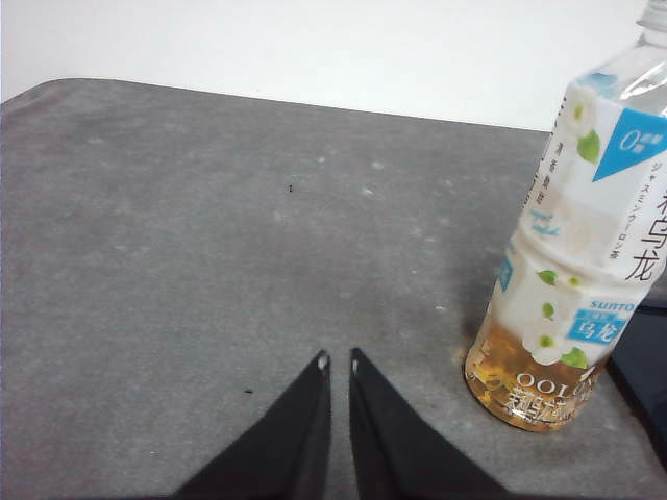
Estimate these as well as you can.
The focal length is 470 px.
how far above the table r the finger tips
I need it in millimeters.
119 mm
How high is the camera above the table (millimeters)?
211 mm
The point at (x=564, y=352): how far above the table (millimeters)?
60 mm
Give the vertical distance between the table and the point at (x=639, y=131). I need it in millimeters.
164 mm
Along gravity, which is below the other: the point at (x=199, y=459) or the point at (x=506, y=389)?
the point at (x=199, y=459)
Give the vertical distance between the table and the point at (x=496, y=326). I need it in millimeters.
50 mm
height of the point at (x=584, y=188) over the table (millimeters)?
137 mm
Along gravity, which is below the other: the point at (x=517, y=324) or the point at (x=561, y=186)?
the point at (x=517, y=324)
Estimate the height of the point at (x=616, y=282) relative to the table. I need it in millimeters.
103 mm
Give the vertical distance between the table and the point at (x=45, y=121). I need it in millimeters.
0 mm
